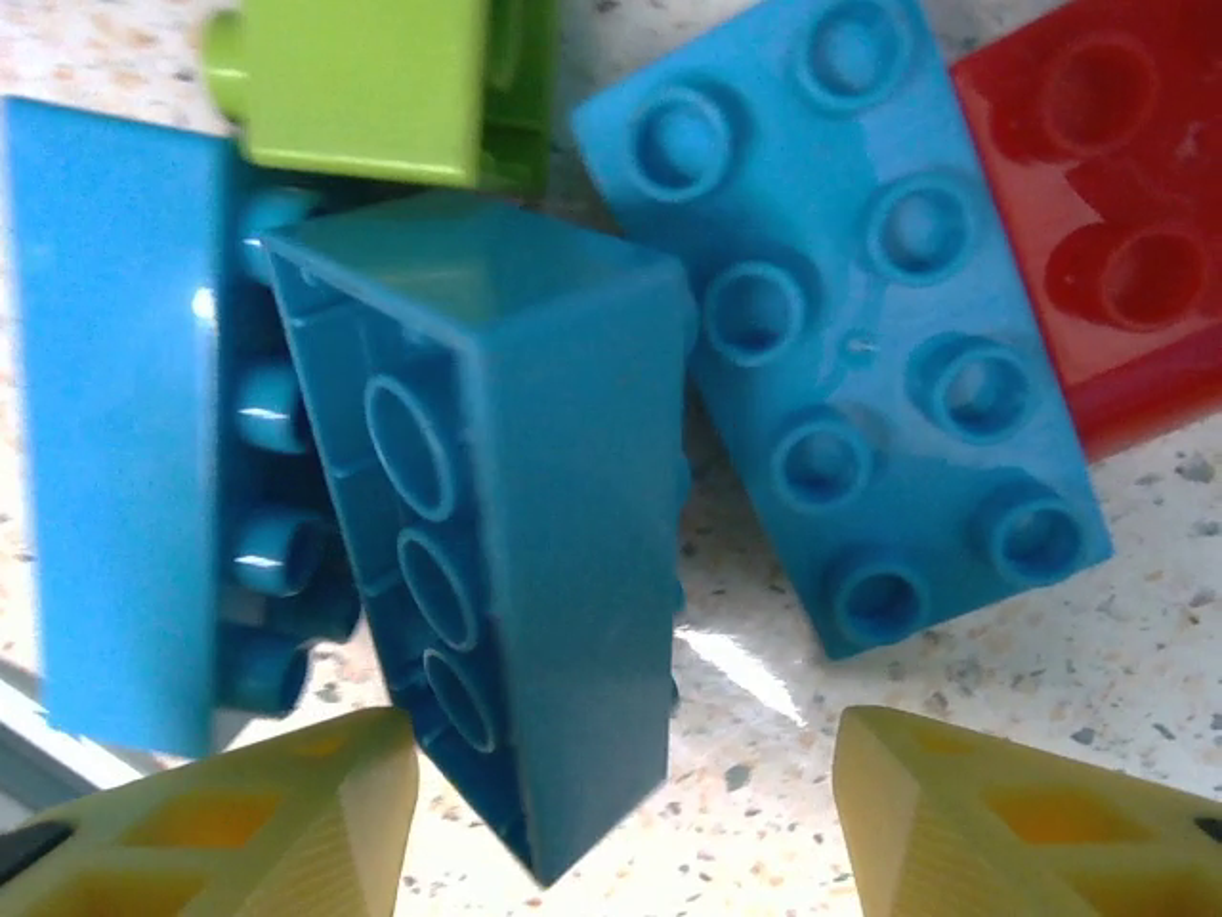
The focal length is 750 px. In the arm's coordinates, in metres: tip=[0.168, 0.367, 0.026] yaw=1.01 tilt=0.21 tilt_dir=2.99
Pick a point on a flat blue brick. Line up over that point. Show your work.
Flat blue brick: pixel (841, 325)
Going straight down, the gripper lands at: (625, 743)
Error right in the picture ≈ 0.022 m
Error up in the picture ≈ 0.052 m
Picture right, in the arm's axes = (cos(yaw), sin(yaw)) = (cos(1.01), sin(1.01)) = (0.532, 0.847)
Picture up, in the arm's axes = (-sin(yaw), cos(yaw)) = (-0.847, 0.532)
Move = error right × picture right + error up × picture up = 0.022 × (0.532, 0.847) + 0.052 × (-0.847, 0.532) = (-0.032, 0.046) m
Goal = tip + move = (0.168, 0.367) + (-0.032, 0.046) = (0.136, 0.413) m
Distance to move = √((-0.032)² + 0.046²) = 0.056 m
Lined up before the move (within 0.02 m)? 0.056 ≥ 0.02, so no
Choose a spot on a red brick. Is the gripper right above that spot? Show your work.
Red brick: pixel (1098, 251)
Going straight down, the gripper lands at: (625, 743)
Error right in the picture ≈ 0.044 m
Error up in the picture ≈ 0.058 m
Picture right, in the arm's axes = (cos(yaw), sin(yaw)) = (cos(1.01), sin(1.01)) = (0.532, 0.847)
Picture up, in the arm's axes = (-sin(yaw), cos(yaw)) = (-0.847, 0.532)
Move = error right × picture right + error up × picture up = 0.044 × (0.532, 0.847) + 0.058 × (-0.847, 0.532) = (-0.026, 0.068) m
Goal = tip + move = (0.168, 0.367) + (-0.026, 0.068) = (0.142, 0.435) m
Distance to move = √((-0.026)² + 0.068²) = 0.073 m
Lined up (within 0.02 m)? 0.073 ≥ 0.02, so no
